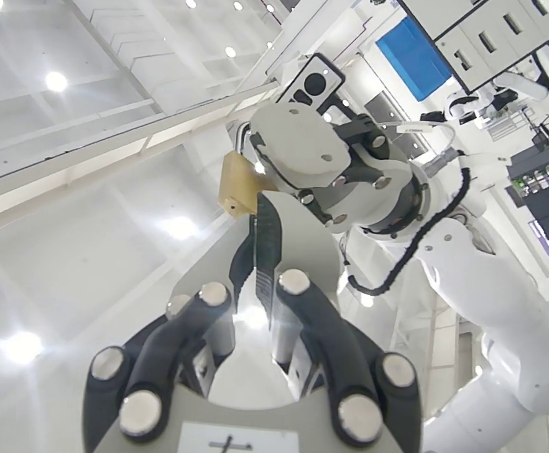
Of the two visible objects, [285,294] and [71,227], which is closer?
[285,294]

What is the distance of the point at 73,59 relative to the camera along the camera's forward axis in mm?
3187

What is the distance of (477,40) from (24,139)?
365.4cm

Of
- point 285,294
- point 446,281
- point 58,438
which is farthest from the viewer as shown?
point 58,438

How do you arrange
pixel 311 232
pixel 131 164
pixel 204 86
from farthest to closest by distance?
pixel 204 86, pixel 131 164, pixel 311 232

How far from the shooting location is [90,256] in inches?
110.58

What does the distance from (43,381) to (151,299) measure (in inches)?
46.06

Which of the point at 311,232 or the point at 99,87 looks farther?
the point at 99,87

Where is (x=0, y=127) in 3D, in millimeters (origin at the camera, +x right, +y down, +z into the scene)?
(-2696, -978, 2493)

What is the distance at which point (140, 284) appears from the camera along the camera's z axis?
3.026 m

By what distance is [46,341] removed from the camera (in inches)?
92.70

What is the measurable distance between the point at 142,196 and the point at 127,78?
1606 millimetres

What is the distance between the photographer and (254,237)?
0.116 m

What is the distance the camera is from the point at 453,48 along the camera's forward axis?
1452mm

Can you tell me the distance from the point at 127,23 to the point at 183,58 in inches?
33.71

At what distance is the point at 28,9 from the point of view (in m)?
2.914

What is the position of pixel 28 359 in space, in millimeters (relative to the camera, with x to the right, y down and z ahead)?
(-2054, 1140, 2224)

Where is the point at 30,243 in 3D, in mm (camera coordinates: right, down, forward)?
(-2278, 167, 2491)

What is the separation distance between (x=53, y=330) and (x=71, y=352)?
10.26 inches

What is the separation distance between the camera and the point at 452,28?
1.413 metres

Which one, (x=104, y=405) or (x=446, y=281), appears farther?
(x=446, y=281)

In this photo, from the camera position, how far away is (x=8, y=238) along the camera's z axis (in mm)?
2382

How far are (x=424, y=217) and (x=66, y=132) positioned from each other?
12.232 feet
